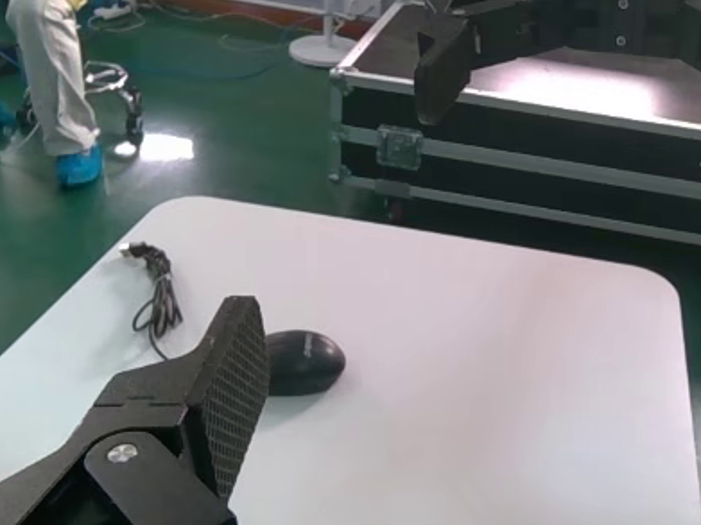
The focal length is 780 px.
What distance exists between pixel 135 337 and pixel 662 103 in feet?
5.503

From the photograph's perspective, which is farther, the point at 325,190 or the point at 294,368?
the point at 325,190

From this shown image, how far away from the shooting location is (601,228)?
207.7 centimetres

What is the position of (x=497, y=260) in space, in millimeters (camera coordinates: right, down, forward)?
(146, -2, 755)

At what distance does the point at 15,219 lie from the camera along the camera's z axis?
233.0 centimetres

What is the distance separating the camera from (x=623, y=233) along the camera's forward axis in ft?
7.227

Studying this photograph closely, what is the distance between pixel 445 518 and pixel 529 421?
109 millimetres

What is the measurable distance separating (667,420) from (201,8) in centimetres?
362.5

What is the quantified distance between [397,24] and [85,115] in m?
0.957

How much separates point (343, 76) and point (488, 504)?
1.611 meters

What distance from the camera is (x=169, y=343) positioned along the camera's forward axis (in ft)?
2.278

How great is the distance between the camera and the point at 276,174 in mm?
2522

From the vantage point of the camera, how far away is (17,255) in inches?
86.03

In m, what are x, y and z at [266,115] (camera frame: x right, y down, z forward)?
(-0.290, -0.528, 2.888)

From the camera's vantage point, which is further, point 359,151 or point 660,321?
point 359,151

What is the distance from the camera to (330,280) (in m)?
0.755

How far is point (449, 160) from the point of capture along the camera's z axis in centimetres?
211.2

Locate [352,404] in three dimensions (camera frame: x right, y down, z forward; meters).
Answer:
(0.003, 0.110, 0.610)

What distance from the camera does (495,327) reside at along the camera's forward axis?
67.4cm

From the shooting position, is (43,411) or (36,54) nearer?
(43,411)

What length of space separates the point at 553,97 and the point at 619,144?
209mm
